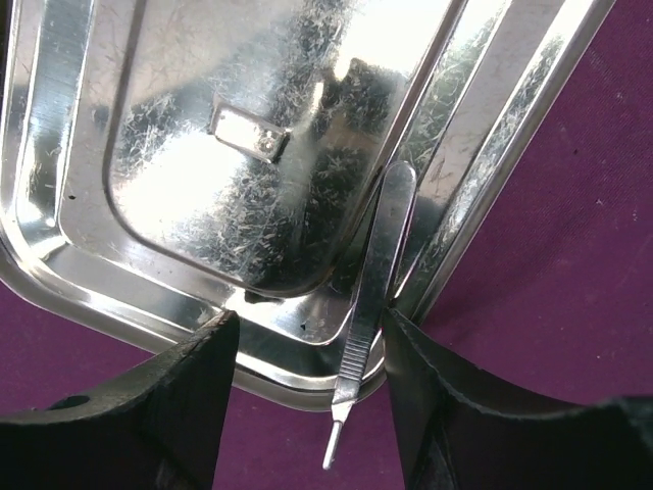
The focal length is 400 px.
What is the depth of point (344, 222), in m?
0.143
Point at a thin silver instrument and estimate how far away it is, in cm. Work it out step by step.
Position in the image: (393, 213)
Edge pixels: (351, 312), (380, 319)
Span in the image = √((380 - 351)² + (319 - 312)²) = 30 px
True span ≈ 1.1 cm
Depth = focal length × true span / span in the image = 400 × 1.1 / 30 = 14.7 cm
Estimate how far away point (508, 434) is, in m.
0.048
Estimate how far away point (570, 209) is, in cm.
13.4
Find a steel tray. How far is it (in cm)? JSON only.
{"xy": [198, 147], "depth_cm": 13.9}
